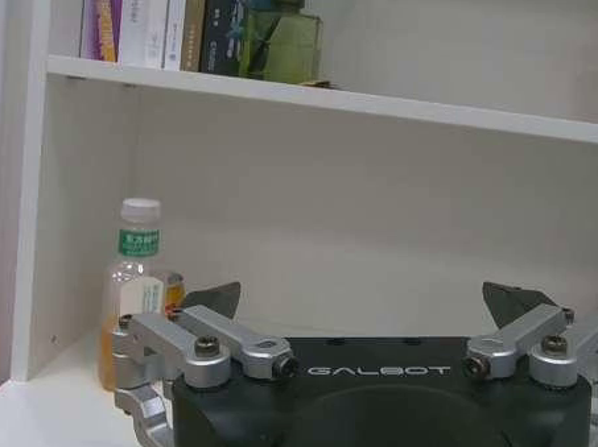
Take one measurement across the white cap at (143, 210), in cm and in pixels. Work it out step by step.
Actual span ≈ 4.1 cm
Edge pixels: (120, 210), (160, 210)
Span in pixels = 160 - 120 = 40 px
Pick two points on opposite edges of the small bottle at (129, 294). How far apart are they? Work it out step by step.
Actual span ≈ 6.0 cm
Edge pixels: (104, 292), (162, 297)
Span in pixels = sqrt((162 - 104)^2 + (297 - 292)^2) = 58 px
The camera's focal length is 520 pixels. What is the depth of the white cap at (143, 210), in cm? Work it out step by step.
Distance from the camera = focal length * actual span / span in pixels = 520 * 4.1 / 40 = 53.3 cm
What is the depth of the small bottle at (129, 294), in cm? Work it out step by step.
Distance from the camera = focal length * actual span / span in pixels = 520 * 6.0 / 58 = 53.8 cm
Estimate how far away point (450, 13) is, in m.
0.734
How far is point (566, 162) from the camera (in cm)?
75.3
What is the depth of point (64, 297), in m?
0.608
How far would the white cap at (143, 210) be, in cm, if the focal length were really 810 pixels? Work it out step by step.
Distance from the camera = focal length * actual span / span in pixels = 810 * 4.1 / 40 = 83.0 cm
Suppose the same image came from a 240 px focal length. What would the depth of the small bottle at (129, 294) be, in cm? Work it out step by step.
Distance from the camera = focal length * actual span / span in pixels = 240 * 6.0 / 58 = 24.8 cm
